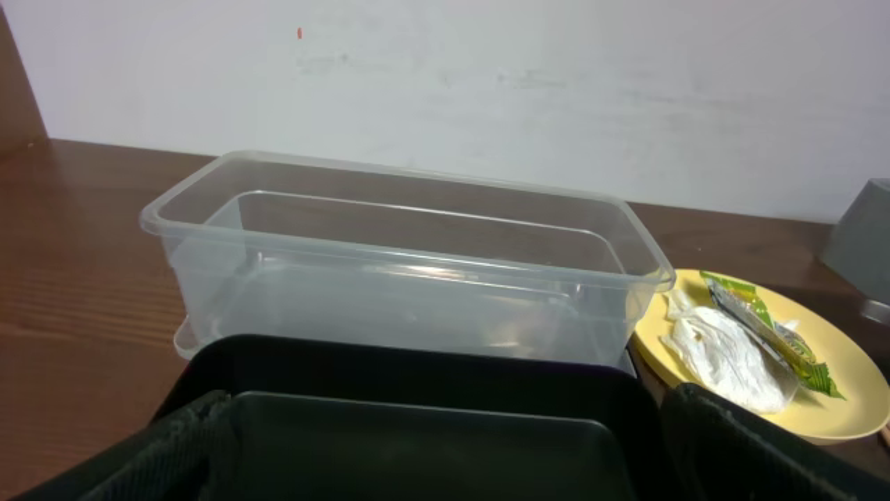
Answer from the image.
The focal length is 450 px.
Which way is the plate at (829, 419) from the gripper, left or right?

right

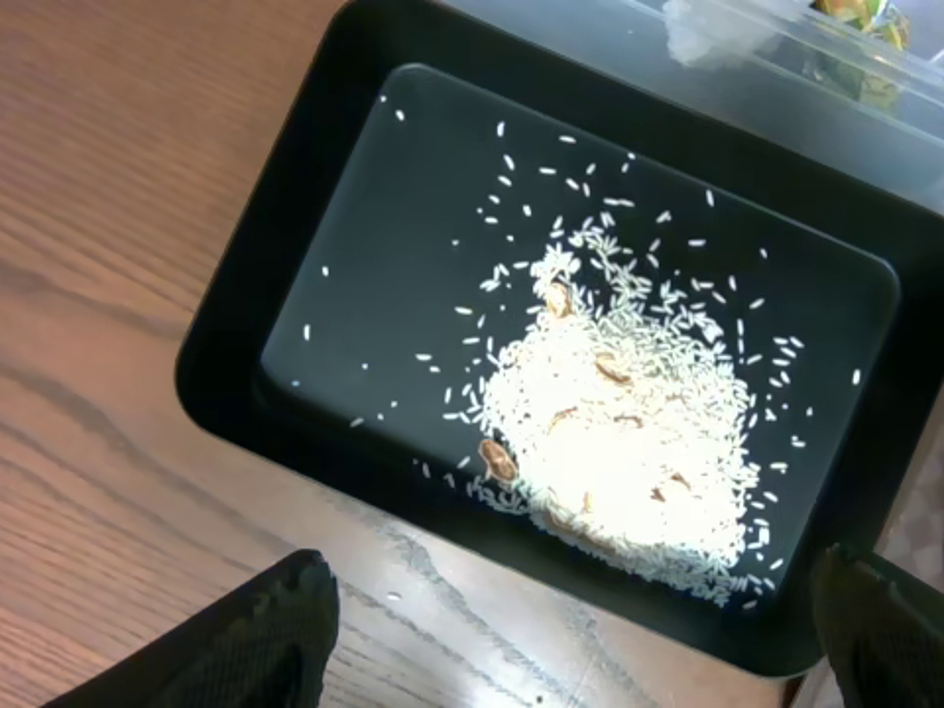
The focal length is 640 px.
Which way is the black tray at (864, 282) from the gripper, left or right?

right

